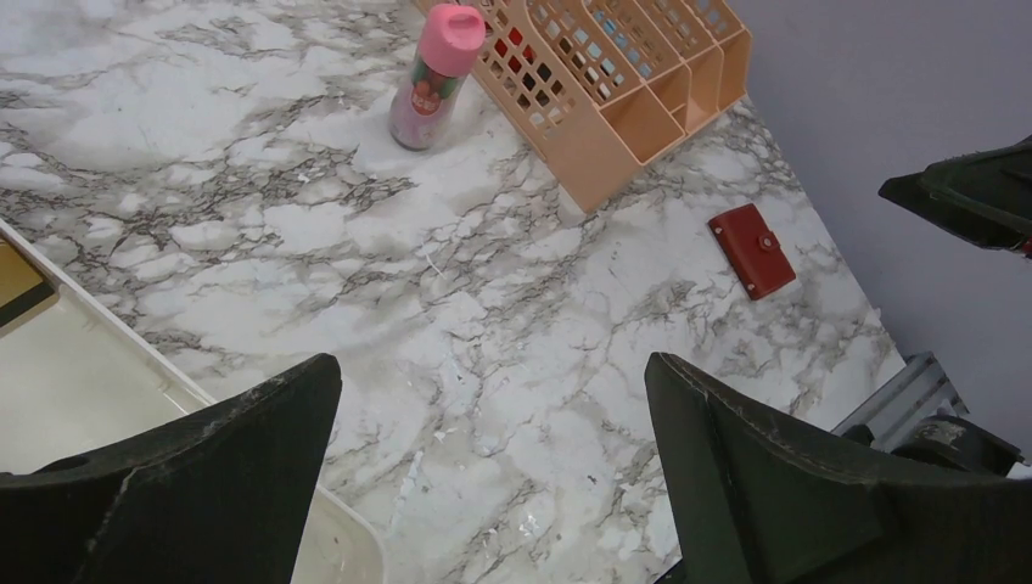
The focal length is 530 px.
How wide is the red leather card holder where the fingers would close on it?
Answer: Approximately 10.3 cm
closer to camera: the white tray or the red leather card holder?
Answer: The white tray
